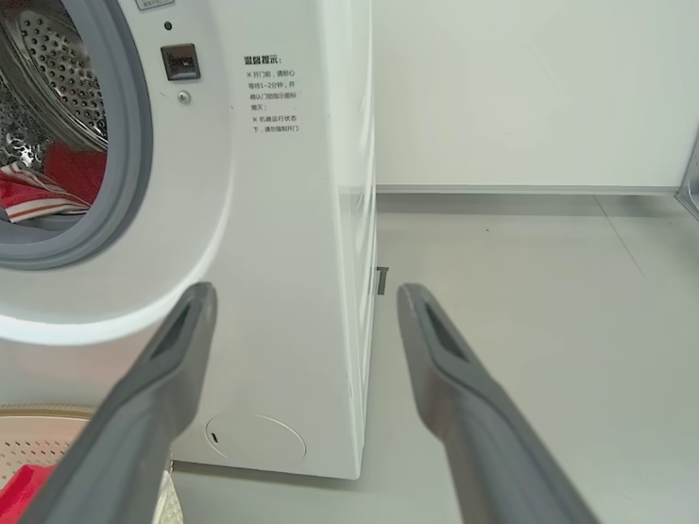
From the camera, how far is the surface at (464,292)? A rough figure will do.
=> About 78 centimetres
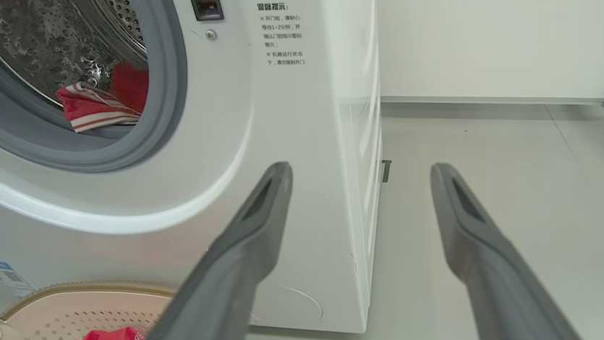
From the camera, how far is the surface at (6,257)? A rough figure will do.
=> About 51 centimetres
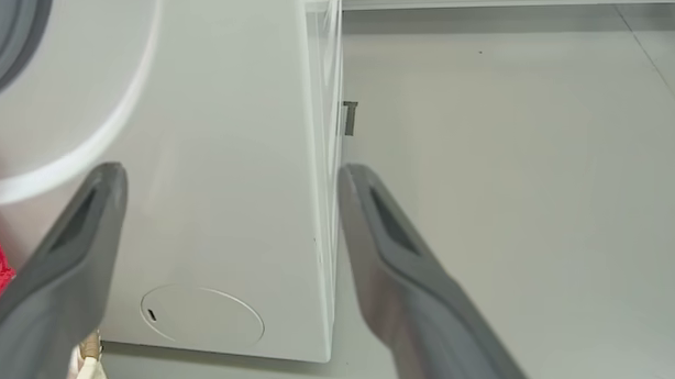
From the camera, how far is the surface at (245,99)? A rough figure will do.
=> About 28 centimetres
